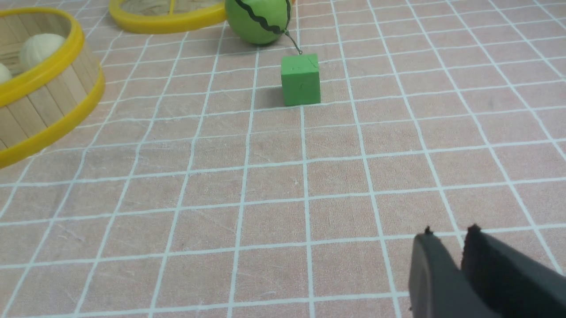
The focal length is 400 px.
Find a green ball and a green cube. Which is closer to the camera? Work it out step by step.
Green ball: at (258, 20), depth ≈ 43.9 cm
Green cube: at (301, 80), depth ≈ 36.5 cm
Depths: 36.5 < 43.9
Answer: green cube
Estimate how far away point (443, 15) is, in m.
0.49
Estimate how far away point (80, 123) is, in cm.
40.0
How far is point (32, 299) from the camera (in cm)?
25.8
